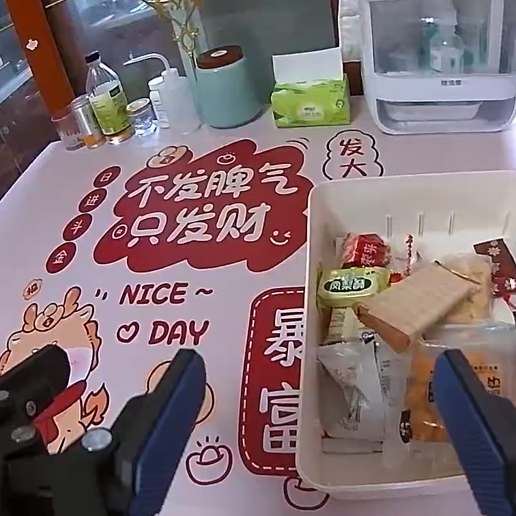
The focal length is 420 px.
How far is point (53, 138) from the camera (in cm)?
90.8
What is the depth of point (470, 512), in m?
0.271
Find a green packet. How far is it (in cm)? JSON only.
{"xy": [311, 104], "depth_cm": 66.8}
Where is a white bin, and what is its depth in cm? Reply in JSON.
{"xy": [452, 211], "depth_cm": 46.1}
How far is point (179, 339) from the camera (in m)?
0.425
